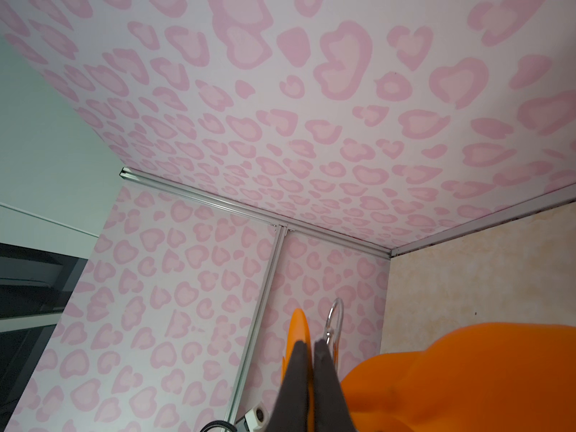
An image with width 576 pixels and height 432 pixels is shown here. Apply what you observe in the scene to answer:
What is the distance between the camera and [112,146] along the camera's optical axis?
0.752 meters

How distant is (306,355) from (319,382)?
0.013m

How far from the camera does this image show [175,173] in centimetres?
80.1

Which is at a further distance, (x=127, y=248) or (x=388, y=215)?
(x=127, y=248)

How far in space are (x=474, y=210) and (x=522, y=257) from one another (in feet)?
0.438

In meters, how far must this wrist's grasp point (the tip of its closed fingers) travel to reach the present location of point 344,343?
0.803

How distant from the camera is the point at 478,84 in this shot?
10.08 inches

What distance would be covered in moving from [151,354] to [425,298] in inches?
30.99

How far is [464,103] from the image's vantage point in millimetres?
282

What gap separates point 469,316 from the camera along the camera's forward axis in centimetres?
42.8

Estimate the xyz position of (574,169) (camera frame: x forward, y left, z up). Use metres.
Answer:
(0.305, -0.401, 0.062)

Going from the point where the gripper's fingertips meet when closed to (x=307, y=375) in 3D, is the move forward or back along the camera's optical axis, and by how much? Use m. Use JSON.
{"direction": "back", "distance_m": 0.021}

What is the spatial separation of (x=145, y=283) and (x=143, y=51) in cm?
63.5

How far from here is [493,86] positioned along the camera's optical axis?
25.3 cm

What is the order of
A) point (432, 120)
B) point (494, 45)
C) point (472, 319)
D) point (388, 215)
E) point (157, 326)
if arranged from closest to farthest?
point (494, 45), point (432, 120), point (472, 319), point (388, 215), point (157, 326)

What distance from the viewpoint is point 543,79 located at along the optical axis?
229 mm

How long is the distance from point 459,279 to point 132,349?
0.892 metres

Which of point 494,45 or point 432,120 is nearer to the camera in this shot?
point 494,45

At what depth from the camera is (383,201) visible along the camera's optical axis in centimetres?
55.7

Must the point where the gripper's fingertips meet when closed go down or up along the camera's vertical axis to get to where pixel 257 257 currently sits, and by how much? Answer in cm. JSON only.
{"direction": "down", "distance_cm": 8.5}

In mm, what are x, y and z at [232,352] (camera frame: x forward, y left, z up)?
(762, 168, -396)

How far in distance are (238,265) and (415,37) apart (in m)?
0.739

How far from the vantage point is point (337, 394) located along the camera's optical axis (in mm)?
63

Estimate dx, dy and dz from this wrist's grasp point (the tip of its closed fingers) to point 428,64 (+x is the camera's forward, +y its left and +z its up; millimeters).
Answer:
(164, -150, 209)

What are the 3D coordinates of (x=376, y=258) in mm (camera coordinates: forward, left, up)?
(876, -332, -148)

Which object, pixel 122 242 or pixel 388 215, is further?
pixel 122 242

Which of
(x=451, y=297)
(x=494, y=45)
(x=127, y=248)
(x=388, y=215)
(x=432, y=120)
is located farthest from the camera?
(x=127, y=248)
